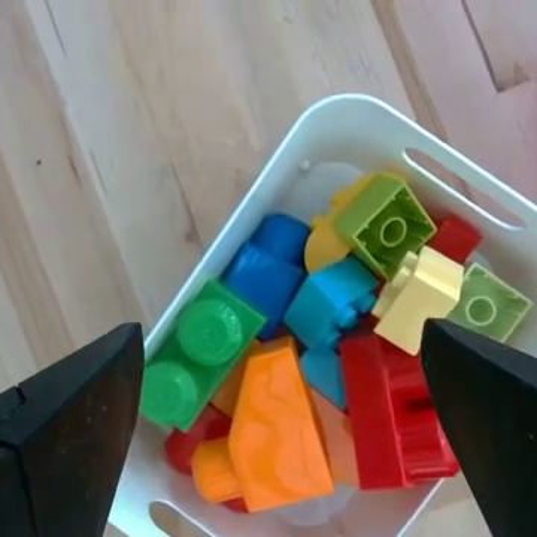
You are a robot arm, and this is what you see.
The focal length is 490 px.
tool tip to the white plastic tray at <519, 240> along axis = 0.10 m
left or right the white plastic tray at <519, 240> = Right
